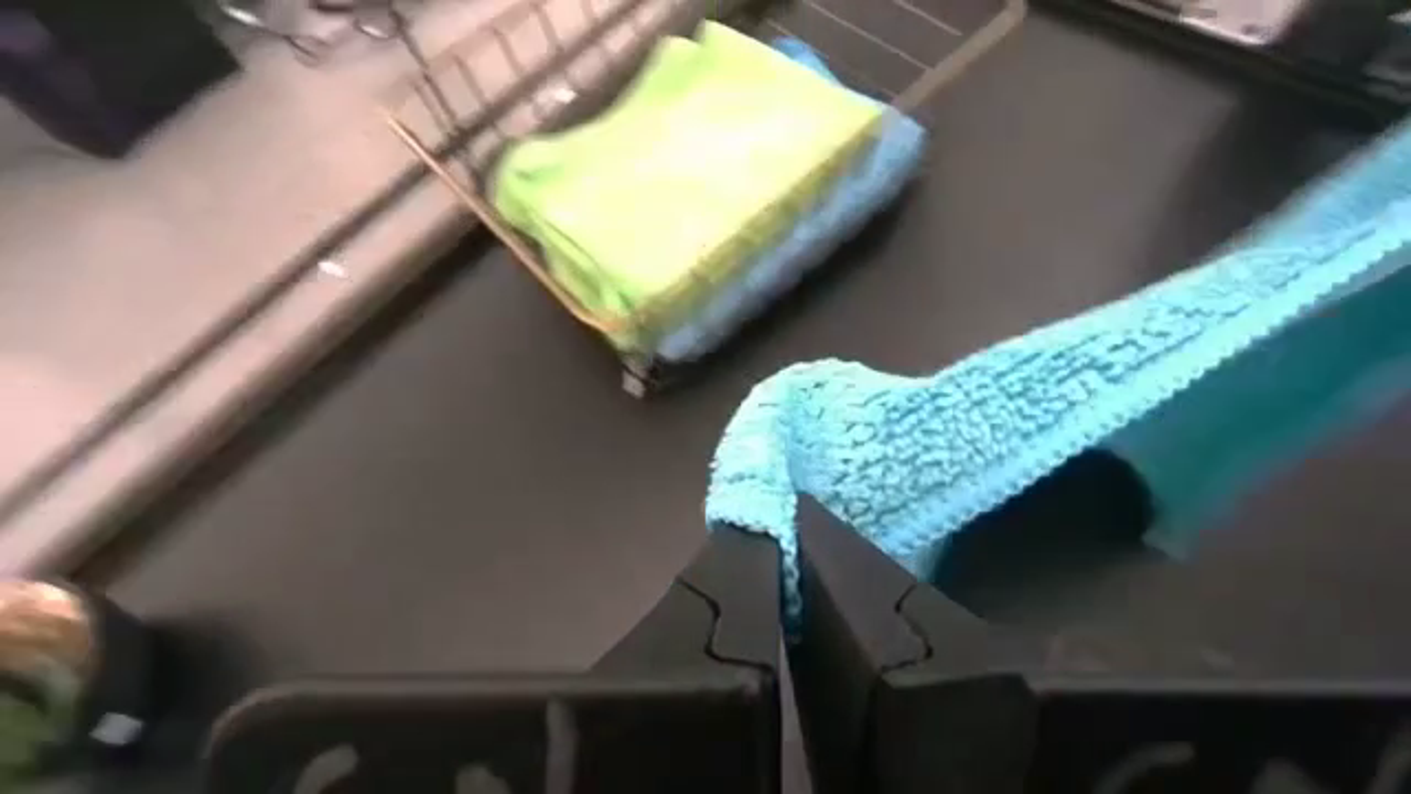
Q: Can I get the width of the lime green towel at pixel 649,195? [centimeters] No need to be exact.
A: About 20 cm across.
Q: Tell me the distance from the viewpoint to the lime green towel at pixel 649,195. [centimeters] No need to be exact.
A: Looks like 41 cm.
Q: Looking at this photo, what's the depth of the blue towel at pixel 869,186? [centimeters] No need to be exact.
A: Somewhere near 43 cm.
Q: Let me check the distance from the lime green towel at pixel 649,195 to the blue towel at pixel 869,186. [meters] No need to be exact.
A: Close to 0.13 m.
